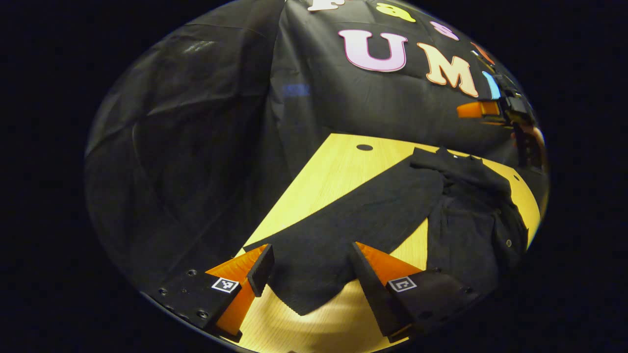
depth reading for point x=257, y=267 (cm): 9.0
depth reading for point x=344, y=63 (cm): 48.5
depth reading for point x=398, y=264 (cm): 8.4
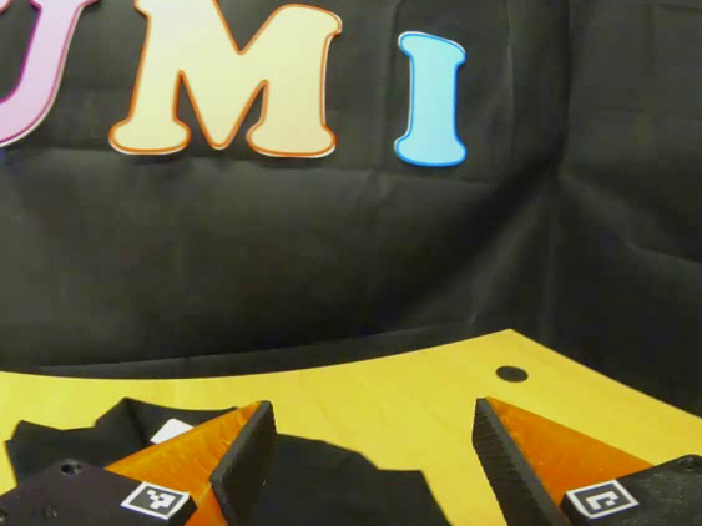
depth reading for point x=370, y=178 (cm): 61.0
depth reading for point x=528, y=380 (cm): 52.2
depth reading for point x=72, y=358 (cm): 47.4
